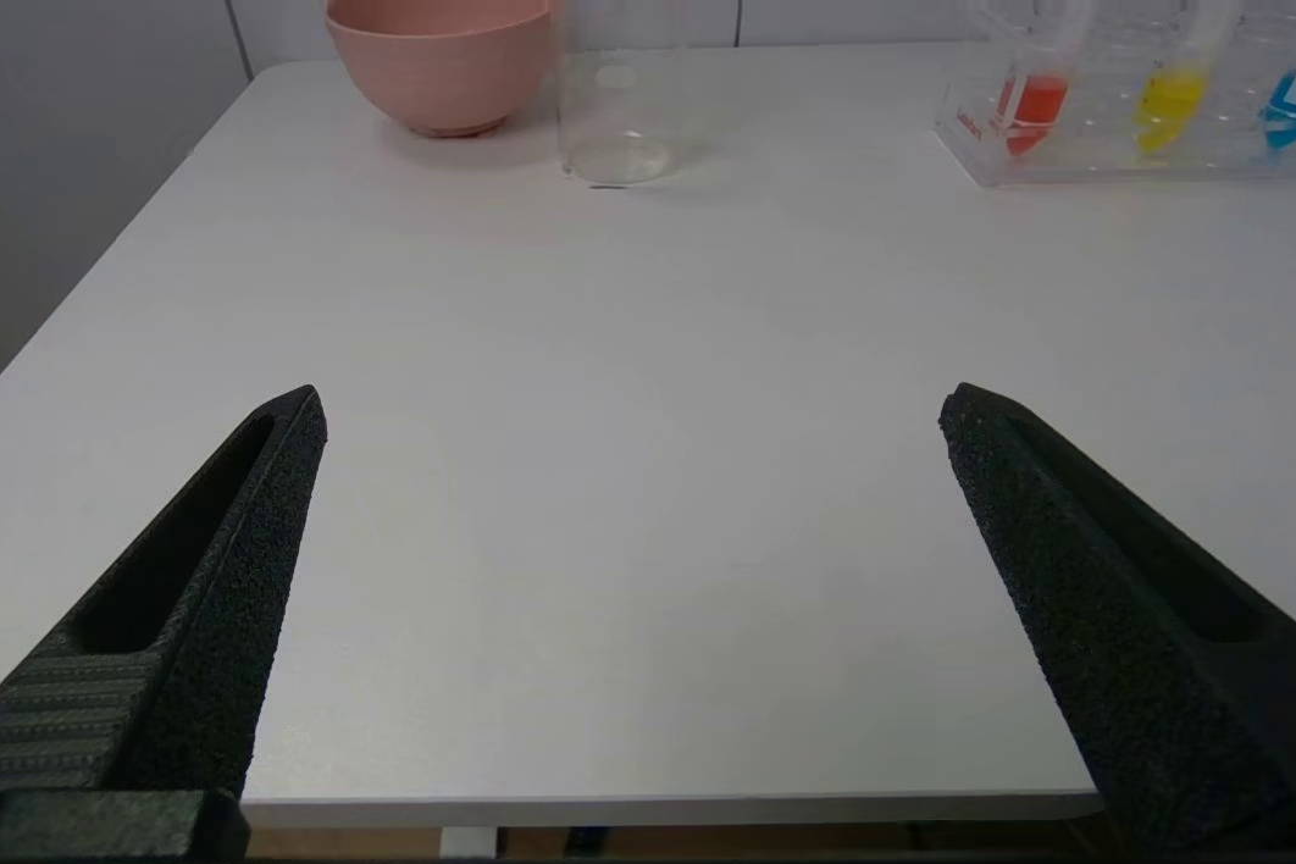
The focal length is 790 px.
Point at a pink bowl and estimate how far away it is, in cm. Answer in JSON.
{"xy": [446, 59], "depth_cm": 45.2}
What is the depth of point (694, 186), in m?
0.449
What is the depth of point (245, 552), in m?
0.091
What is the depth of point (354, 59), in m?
0.472
